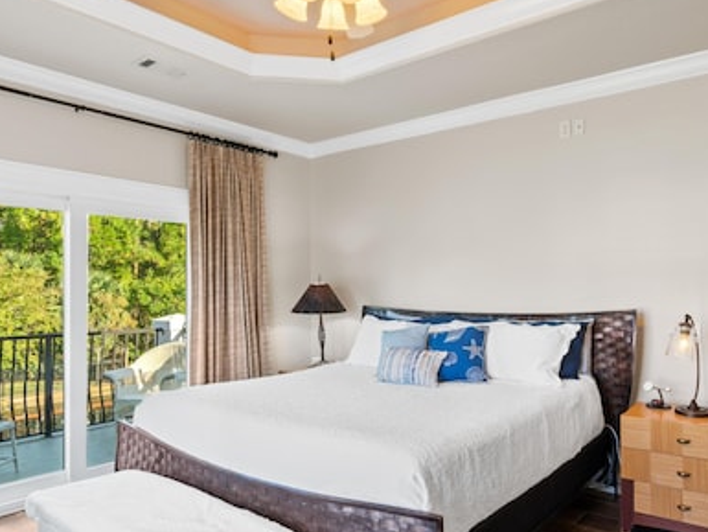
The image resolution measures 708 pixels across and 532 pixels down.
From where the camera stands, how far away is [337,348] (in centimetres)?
498

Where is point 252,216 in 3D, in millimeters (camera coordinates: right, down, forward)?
(-795, -403, 4630)

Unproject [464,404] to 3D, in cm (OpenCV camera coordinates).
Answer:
(55, 68, 263)

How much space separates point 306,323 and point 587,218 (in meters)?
2.71

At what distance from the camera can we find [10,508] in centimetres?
353

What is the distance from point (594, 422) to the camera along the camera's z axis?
3.01 m

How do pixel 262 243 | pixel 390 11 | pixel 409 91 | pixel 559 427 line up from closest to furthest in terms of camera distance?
pixel 559 427 → pixel 390 11 → pixel 409 91 → pixel 262 243

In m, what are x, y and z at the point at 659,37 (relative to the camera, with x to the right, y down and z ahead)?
(1.65, -1.23, 2.77)

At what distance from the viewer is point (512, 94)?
147 inches

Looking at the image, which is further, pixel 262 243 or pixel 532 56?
pixel 262 243

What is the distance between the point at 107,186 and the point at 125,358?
47.0 inches

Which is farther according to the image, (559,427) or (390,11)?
(390,11)

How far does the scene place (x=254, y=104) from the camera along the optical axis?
4.08m

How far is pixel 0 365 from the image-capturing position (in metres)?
3.68

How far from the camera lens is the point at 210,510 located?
84.2 inches

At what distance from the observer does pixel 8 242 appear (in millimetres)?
3639

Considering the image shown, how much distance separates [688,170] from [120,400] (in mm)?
4052

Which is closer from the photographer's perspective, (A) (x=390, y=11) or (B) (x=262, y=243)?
(A) (x=390, y=11)

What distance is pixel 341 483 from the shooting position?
6.57 ft

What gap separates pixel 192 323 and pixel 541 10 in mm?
3136

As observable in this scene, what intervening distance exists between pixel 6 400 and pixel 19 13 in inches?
91.1

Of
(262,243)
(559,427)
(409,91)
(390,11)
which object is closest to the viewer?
(559,427)

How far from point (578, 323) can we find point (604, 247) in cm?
53
